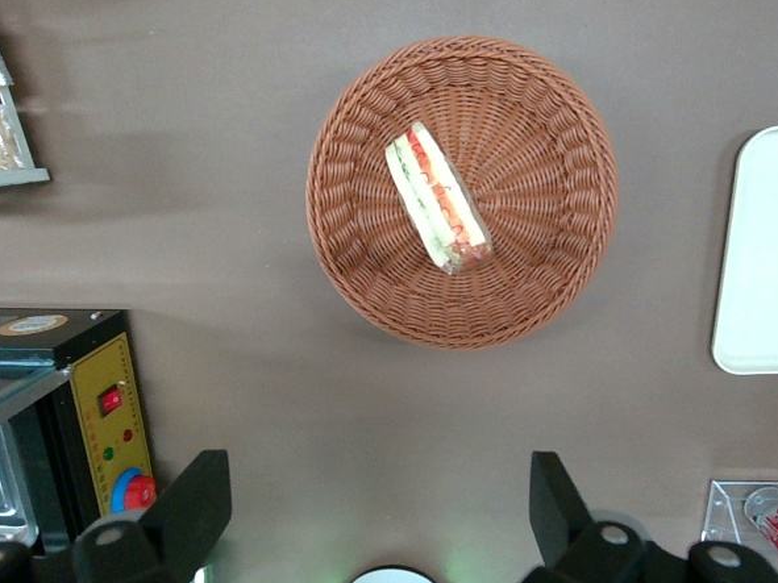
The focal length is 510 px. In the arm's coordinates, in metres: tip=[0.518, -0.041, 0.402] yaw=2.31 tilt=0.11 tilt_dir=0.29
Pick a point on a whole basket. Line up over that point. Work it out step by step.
Whole basket: pixel (525, 140)
Spot straight below the gripper: (426, 247)
Offset right in the picture ≈ 0.099 m
Offset up in the picture ≈ 0.106 m
Picture right, in the arm's axes = (cos(yaw), sin(yaw)) = (cos(2.31), sin(2.31)) = (-0.674, 0.739)
Picture up, in the arm's axes = (-sin(yaw), cos(yaw)) = (-0.739, -0.674)
Move = offset right × picture right + offset up × picture up = 0.099 × (-0.674, 0.739) + 0.106 × (-0.739, -0.674) = (-0.145, 0.002) m
Goal = tip + move = (0.518, -0.041) + (-0.145, 0.002) = (0.373, -0.039) m
Distance to move = √((-0.145)² + 0.002²) = 0.145 m
Lined up before the move (within 0.02 m)? 0.145 ≥ 0.02, so no
